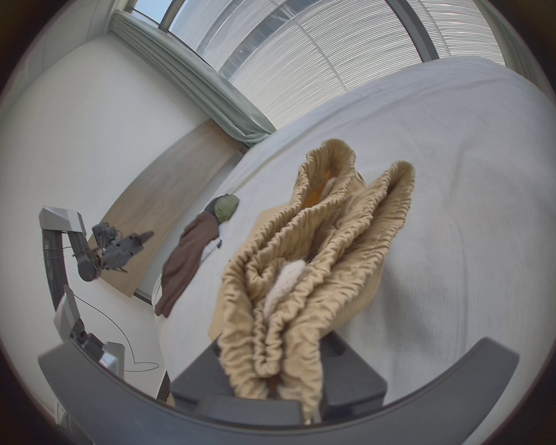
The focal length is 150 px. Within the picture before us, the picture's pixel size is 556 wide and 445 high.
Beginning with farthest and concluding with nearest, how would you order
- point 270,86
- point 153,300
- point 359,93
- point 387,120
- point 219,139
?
point 219,139 > point 270,86 > point 153,300 > point 359,93 > point 387,120

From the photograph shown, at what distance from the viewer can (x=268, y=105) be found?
1.05 metres

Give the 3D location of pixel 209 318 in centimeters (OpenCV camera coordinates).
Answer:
(-12.9, 18.0, 23.9)

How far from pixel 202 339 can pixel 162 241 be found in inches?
31.59

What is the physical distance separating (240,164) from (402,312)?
3.840ft

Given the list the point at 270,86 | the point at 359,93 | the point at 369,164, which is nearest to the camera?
the point at 369,164

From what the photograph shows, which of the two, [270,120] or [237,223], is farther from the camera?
[270,120]

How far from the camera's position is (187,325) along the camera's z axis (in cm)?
26.8

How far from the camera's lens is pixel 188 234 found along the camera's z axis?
53.3 cm

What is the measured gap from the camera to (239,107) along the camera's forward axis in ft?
3.27

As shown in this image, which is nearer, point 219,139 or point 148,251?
point 148,251

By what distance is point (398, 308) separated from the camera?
91 mm

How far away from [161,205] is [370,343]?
109.6 centimetres

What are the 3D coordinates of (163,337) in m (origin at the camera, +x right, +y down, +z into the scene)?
(-0.345, 0.342, 0.313)

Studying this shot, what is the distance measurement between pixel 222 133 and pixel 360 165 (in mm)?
1332

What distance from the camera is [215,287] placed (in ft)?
0.96

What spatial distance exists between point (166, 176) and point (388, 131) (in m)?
1.15

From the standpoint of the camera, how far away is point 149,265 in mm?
699

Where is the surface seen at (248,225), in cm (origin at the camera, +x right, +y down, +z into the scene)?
(-6.9, 0.5, 35.8)

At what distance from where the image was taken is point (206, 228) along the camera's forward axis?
0.49 meters

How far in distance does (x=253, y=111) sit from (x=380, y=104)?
1.06 meters

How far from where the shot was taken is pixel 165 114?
851 millimetres

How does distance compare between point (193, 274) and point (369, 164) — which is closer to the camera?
point (369, 164)
